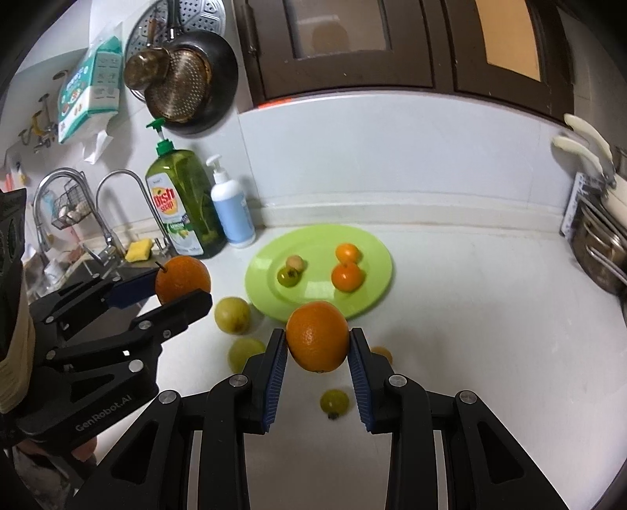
| the spot at pixel (354, 132) camera distance | 36.7 cm. |
| the spot at pixel (406, 133) z-depth | 34.6 cm. |
| depth difference (the spot at pixel (234, 357) farther than the spot at pixel (350, 451)) | 5.7 cm. |
| distance from the spot at pixel (406, 133) to the spot at pixel (350, 451) | 45.4 cm. |
| more distant: the spot at pixel (323, 116) or the spot at pixel (298, 154) | The spot at pixel (298, 154). |
| the spot at pixel (306, 407) camera range | 21.9 cm. |
| point-to-point distance the spot at pixel (306, 407)–the spot at pixel (298, 154) | 40.4 cm. |
